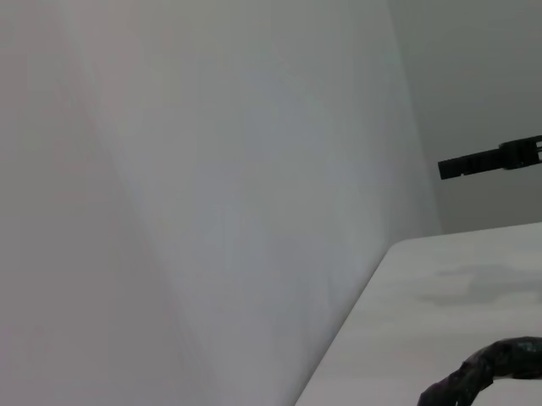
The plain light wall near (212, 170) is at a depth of 44.4 cm.
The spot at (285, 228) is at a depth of 54.2 cm.
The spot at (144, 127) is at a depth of 37.7 cm.
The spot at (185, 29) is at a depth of 43.3 cm.
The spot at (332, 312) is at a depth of 61.1 cm.
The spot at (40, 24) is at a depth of 31.0 cm.
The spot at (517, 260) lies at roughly 64.0 cm from the camera.
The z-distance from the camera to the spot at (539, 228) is 70.5 cm.
